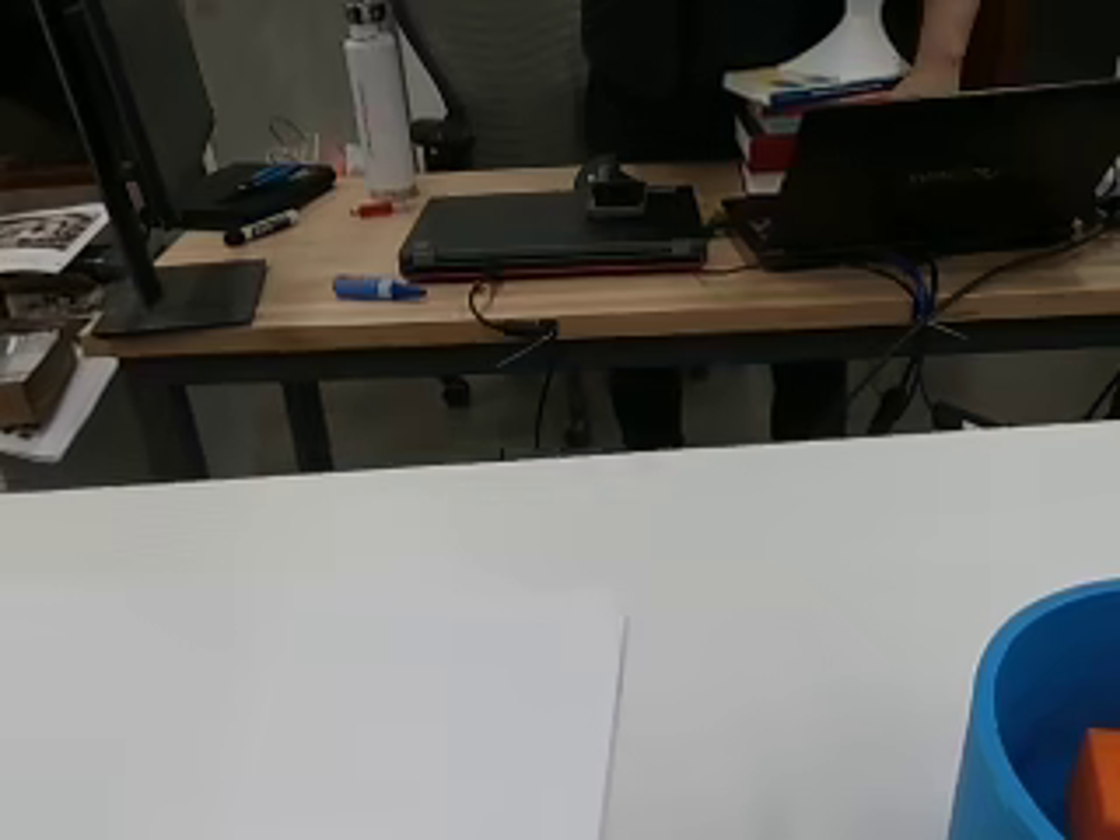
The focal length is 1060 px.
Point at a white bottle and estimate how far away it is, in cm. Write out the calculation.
Location: (376, 61)
Edges: (353, 103), (405, 95)
Size in pixels = sqrt((405 - 353)^2 + (103 - 95)^2) = 53 px
Physical size: about 7.1 cm
Depth = focal length * physical size / size in pixels = 1060 * 7.1 / 53 = 142.0 cm
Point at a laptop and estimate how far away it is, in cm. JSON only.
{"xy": [992, 169], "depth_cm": 113.4}
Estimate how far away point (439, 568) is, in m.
0.589
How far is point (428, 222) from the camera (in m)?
1.327
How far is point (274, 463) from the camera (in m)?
2.225
